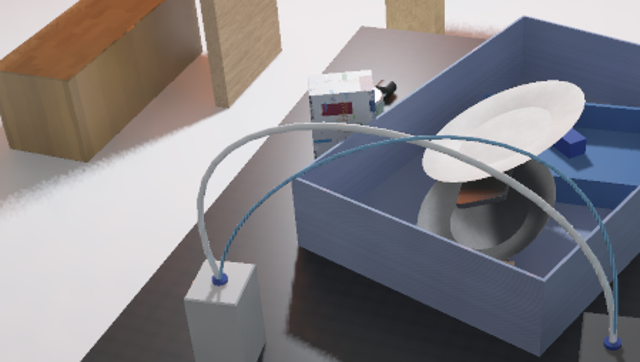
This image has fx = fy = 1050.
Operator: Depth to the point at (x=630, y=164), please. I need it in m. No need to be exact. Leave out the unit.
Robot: 1.6
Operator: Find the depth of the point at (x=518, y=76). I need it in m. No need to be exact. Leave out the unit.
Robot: 1.9
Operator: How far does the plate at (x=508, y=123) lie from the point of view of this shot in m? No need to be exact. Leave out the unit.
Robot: 1.6
